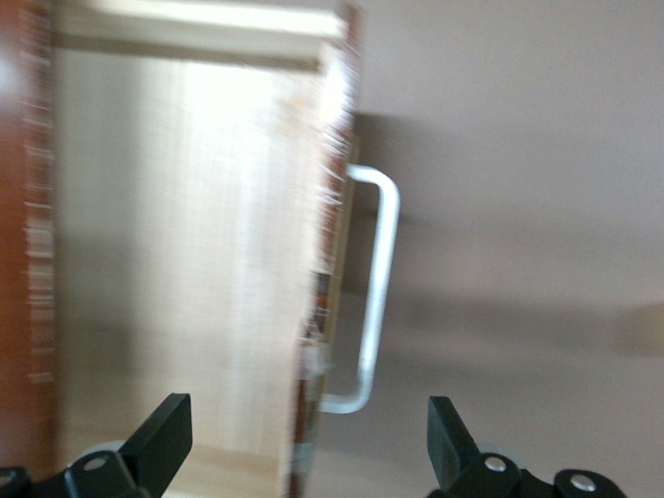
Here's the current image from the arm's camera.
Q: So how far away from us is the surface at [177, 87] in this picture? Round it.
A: 27 cm
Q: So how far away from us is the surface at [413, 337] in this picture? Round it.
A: 41 cm
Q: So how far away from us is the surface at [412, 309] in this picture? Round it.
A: 41 cm
